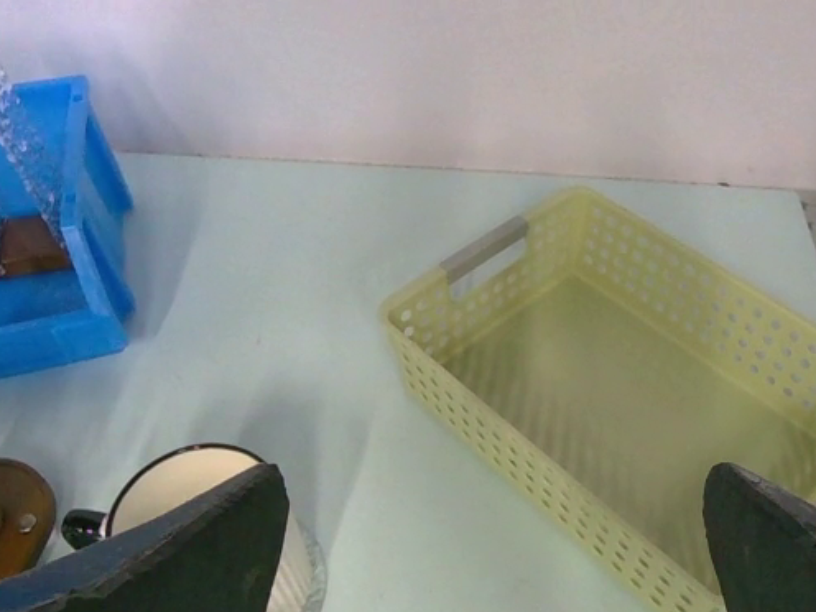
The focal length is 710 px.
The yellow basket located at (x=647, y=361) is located 16.6 in from the end effector's fingertips.
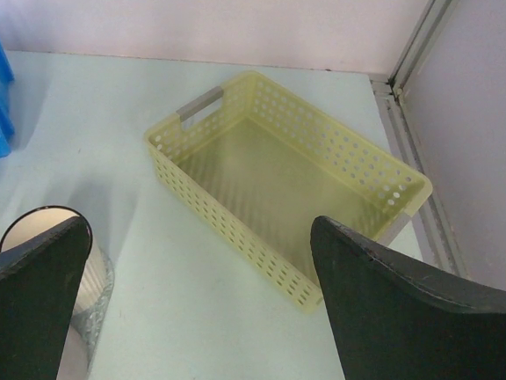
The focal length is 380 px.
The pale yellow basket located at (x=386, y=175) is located 15.7 in from the end effector's fingertips.
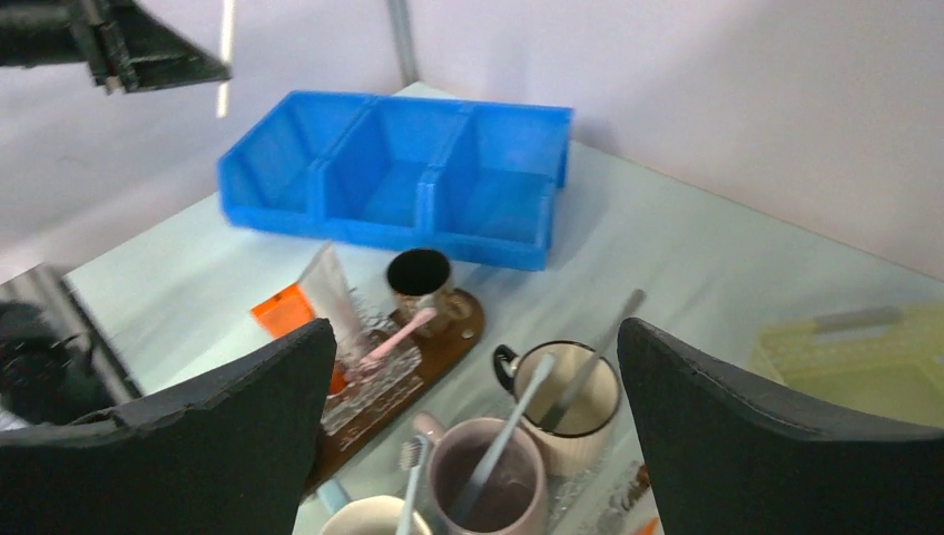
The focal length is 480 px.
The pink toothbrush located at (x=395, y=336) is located 10.4 in from the end effector's fingertips.
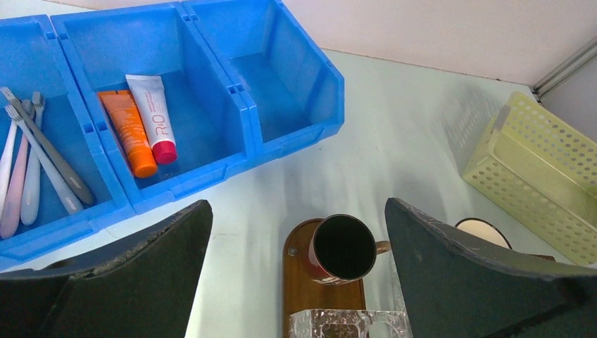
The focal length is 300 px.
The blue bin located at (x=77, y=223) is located 10.8 in from the end effector's fingertips.
